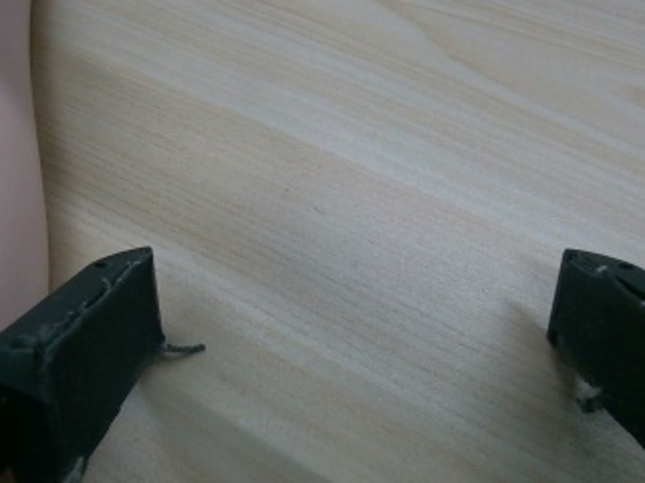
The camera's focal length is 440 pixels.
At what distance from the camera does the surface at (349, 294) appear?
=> 0.109 m
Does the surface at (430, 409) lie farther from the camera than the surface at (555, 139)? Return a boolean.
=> False
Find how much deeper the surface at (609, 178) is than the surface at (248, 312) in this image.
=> 0.020 m
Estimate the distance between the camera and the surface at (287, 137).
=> 0.130 m
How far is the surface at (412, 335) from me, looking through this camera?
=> 0.104 m
